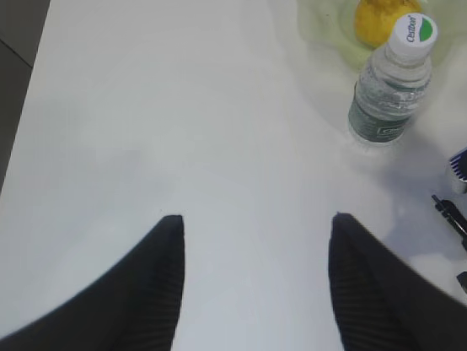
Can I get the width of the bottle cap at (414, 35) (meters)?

Around 0.029m

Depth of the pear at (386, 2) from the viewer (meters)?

Around 0.446m

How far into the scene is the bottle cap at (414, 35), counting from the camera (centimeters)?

Around 30.3cm

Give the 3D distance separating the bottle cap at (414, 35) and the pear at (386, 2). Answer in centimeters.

Around 16.1cm

